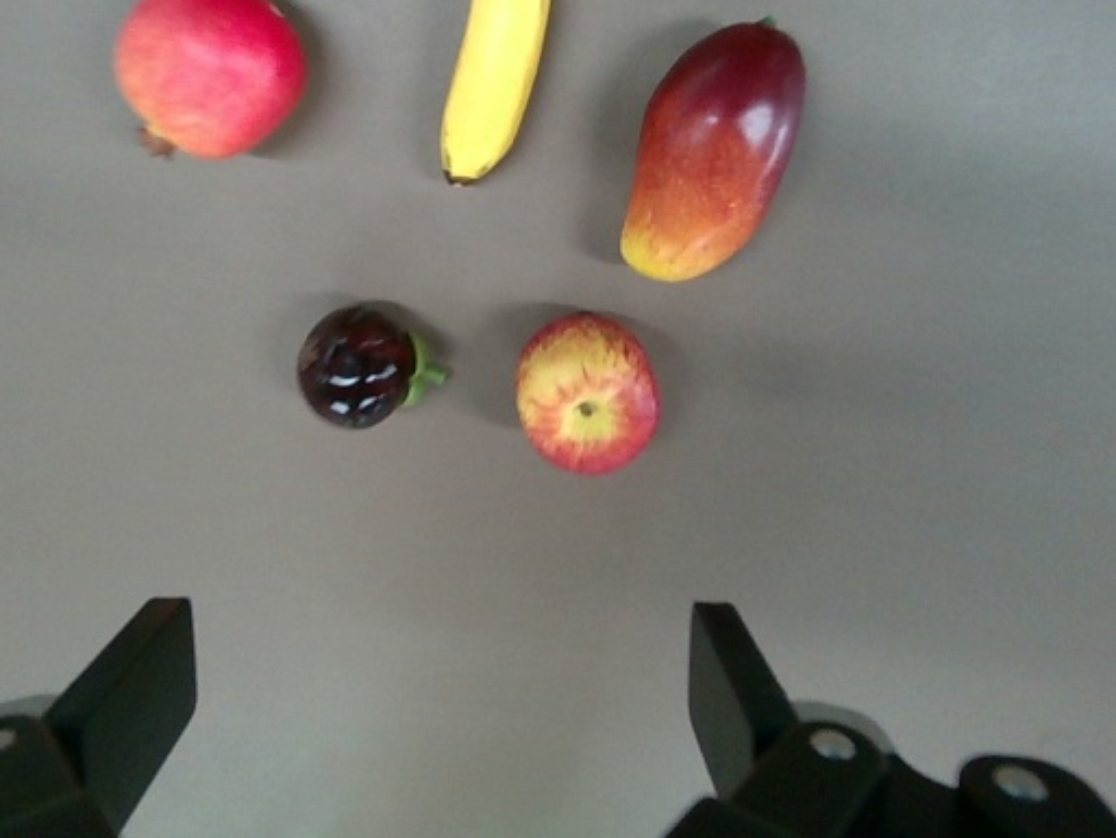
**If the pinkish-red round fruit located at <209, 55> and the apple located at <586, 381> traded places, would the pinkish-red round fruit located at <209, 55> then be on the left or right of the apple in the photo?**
right

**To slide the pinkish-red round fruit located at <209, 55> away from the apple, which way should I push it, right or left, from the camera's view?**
left

